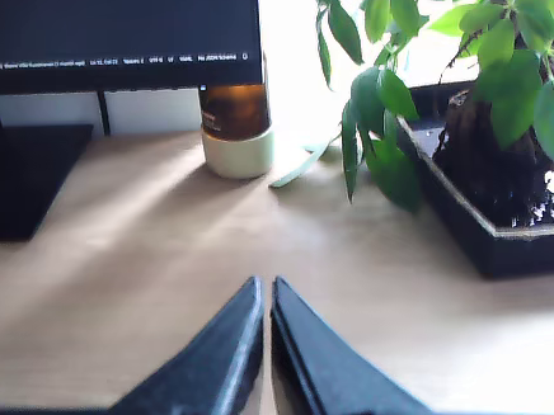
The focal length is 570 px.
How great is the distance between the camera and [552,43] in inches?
16.01

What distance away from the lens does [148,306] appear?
374 millimetres

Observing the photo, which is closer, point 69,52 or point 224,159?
point 69,52

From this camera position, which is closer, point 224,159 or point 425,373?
point 425,373

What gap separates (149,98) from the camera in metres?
0.554

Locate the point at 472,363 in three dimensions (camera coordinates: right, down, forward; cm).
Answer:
(10.7, 8.6, 32.8)

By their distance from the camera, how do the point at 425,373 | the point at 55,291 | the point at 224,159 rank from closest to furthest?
the point at 425,373 < the point at 55,291 < the point at 224,159

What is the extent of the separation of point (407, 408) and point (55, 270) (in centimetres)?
37.0

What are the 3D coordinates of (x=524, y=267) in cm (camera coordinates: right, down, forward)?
(15.6, 3.7, 37.3)

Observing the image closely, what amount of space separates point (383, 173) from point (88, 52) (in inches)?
9.45

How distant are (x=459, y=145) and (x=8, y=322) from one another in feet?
1.155

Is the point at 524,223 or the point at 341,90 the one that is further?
the point at 341,90

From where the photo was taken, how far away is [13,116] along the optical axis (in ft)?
1.844

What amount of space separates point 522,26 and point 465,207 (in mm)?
137

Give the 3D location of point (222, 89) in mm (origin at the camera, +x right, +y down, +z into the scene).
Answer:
(-42, -93, 446)

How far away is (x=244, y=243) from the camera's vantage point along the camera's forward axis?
0.422 meters

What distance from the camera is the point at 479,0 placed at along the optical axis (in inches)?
18.02

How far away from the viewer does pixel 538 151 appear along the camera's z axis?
0.433m

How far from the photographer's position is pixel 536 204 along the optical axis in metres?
0.429

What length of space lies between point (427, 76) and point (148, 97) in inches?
10.85

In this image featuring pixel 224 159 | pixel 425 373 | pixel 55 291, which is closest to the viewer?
pixel 425 373

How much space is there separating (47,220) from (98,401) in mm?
188

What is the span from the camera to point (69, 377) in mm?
331
